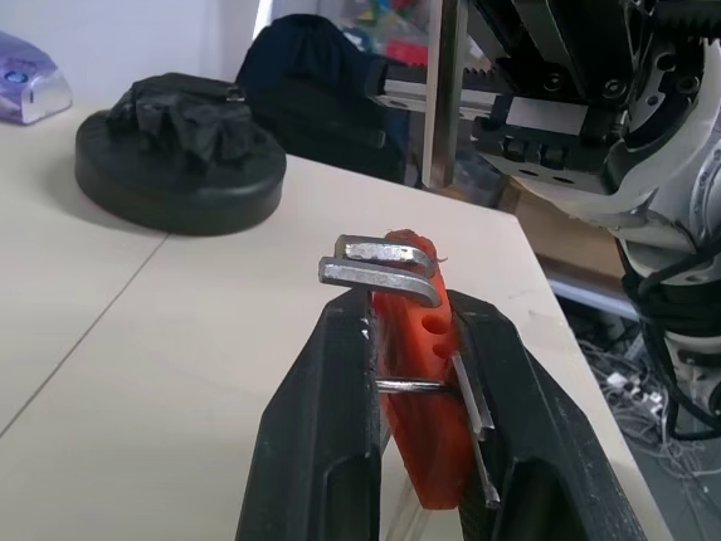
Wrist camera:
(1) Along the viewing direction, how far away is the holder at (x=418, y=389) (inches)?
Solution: The camera is 2.9 in from the holder at (x=418, y=389).
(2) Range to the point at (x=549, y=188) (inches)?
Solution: I'd say 5.9 in.
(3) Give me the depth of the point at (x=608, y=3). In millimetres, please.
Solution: Roughly 90 mm.
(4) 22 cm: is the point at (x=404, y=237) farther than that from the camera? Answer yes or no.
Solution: No
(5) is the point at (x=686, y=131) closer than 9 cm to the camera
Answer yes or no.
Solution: No
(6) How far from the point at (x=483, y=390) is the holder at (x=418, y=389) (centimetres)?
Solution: Around 1.0 cm.
